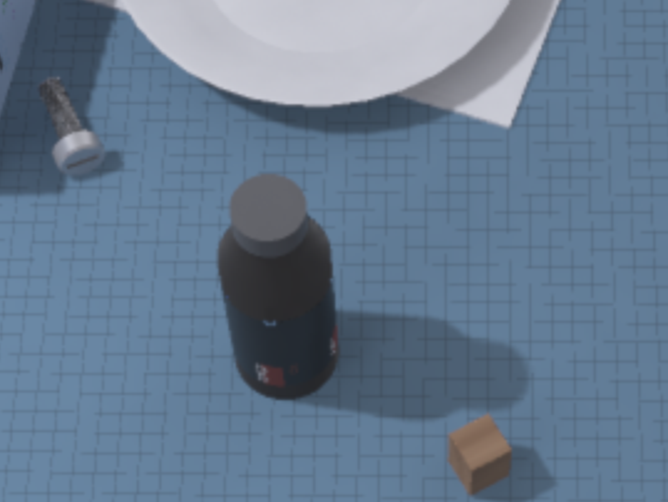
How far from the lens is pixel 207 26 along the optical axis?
950 millimetres

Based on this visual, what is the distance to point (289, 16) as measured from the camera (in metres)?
0.958

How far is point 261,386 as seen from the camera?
859 mm

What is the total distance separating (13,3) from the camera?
0.935 m

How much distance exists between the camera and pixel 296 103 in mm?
909

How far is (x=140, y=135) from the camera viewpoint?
0.935 meters
